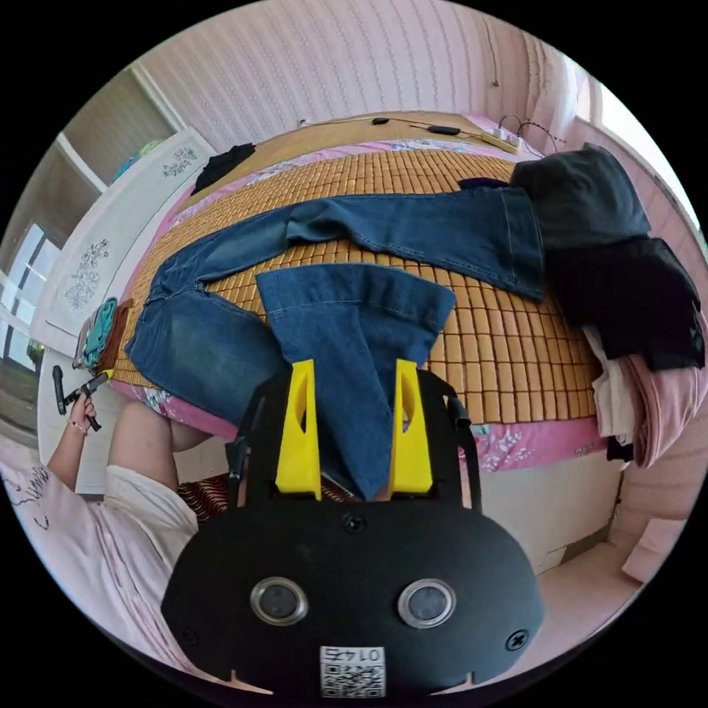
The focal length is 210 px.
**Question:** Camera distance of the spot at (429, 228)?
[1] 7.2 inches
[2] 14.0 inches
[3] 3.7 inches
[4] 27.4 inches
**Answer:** [2] 14.0 inches

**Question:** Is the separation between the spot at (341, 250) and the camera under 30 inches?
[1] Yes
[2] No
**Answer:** [1] Yes

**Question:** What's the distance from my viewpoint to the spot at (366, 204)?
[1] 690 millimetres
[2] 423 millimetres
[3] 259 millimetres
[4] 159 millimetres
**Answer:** [2] 423 millimetres

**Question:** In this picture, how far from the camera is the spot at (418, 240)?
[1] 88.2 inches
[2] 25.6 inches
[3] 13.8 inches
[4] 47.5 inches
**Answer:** [3] 13.8 inches

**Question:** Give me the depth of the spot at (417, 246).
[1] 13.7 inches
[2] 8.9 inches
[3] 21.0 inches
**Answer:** [1] 13.7 inches

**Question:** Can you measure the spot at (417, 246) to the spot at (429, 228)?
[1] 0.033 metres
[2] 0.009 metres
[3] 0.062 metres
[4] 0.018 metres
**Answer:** [3] 0.062 metres

